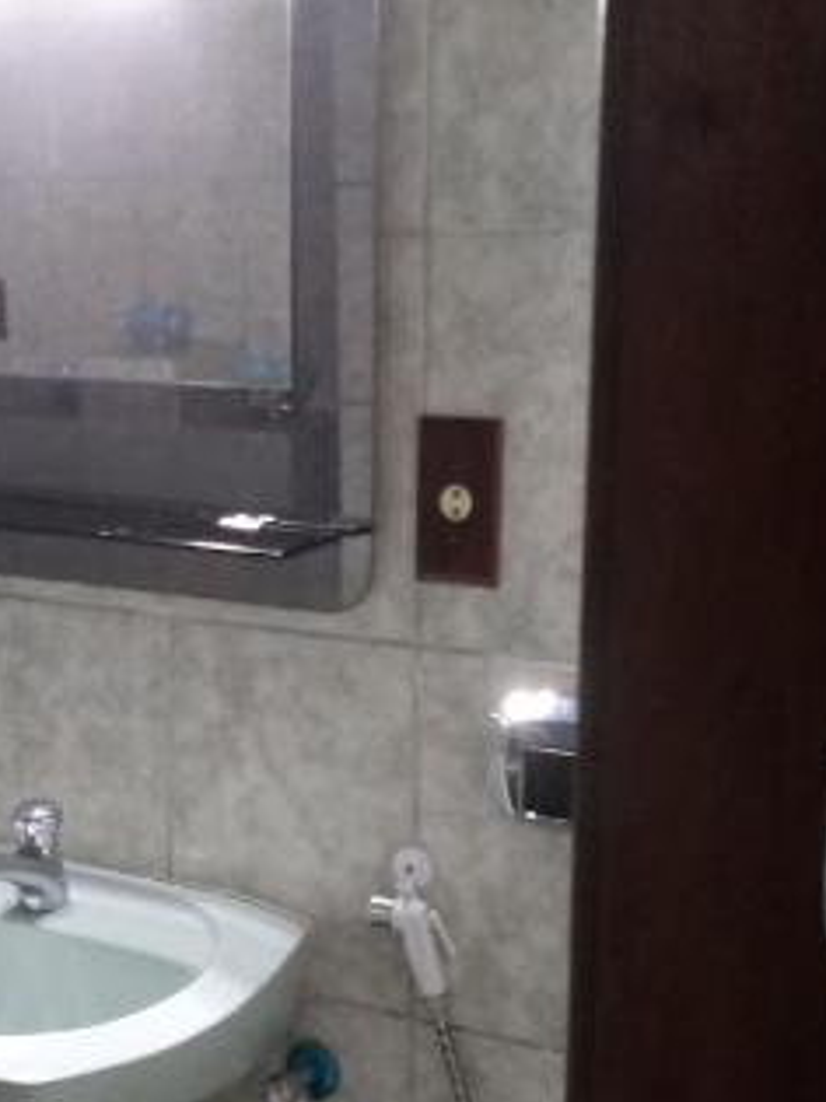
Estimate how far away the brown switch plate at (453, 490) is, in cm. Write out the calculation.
Opposite edges: (462, 414), (458, 587)
Physical size ≈ 14.5 cm
Size in pixels = √((462 - 458)² + (587 - 414)²) = 173 px
Focal length ≈ 1970 px
Depth = focal length × physical size / size in pixels = 1970 × 14.5 / 173 = 165.1 cm
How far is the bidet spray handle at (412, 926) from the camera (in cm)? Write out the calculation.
Opposite edges: (393, 855), (435, 1007)
Physical size ≈ 14.1 cm
Size in pixels = √((435 - 393)² + (1007 - 855)²) = 158 px
Depth = focal length × physical size / size in pixels = 1970 × 14.1 / 158 = 175.8 cm
